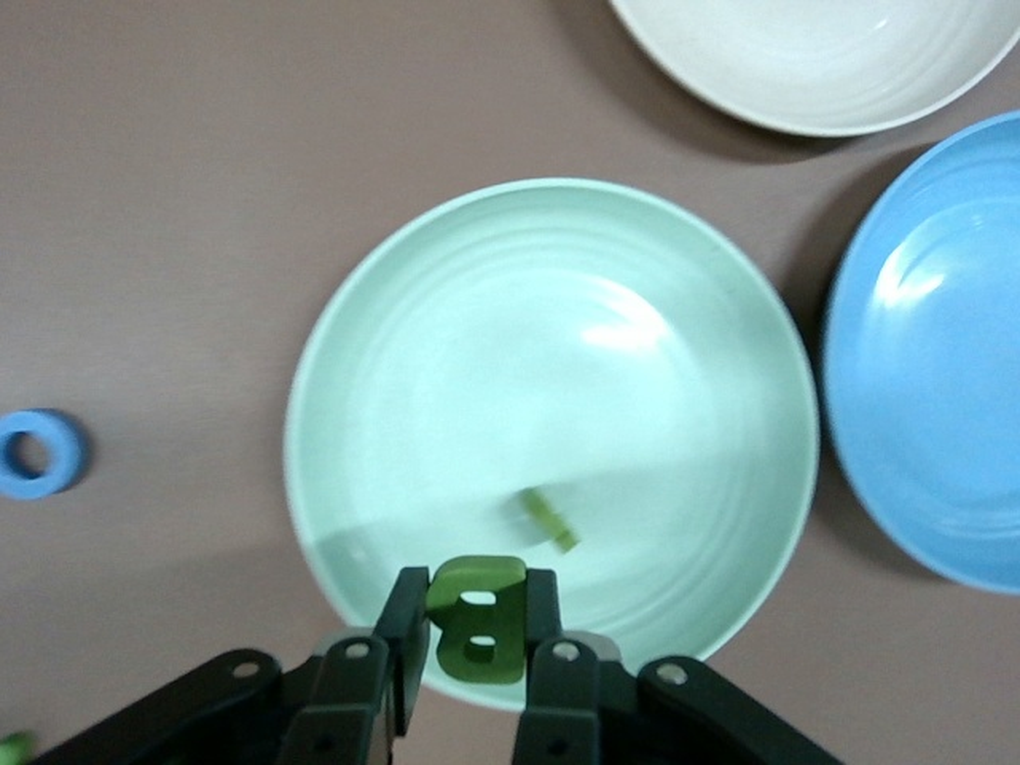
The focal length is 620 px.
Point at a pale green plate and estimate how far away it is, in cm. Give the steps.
Location: (561, 335)
Edge pixels: (297, 374), (816, 457)
Size in pixels = sqrt((816 - 297)**2 + (457 - 374)**2) = 526 px
Real size ~ 20.2 cm
Distance from the camera = focal length * real size / size in pixels = 620 * 20.2 / 526 = 23.8 cm
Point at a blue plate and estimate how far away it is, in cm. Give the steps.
Location: (921, 333)
Edge pixels: (921, 156), (921, 561)
Size in pixels = 561 - 156 = 405 px
Real size ~ 16.3 cm
Distance from the camera = focal length * real size / size in pixels = 620 * 16.3 / 405 = 25.0 cm
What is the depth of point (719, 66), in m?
0.249
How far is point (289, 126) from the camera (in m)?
0.235
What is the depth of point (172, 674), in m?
0.243
